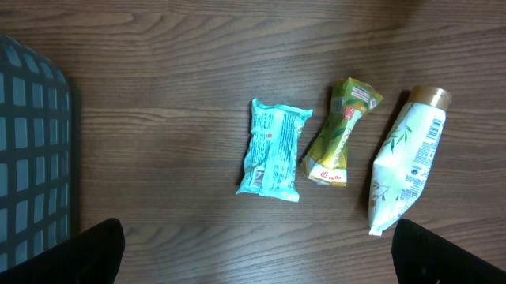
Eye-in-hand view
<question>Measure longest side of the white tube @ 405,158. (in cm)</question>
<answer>~20.0cm</answer>
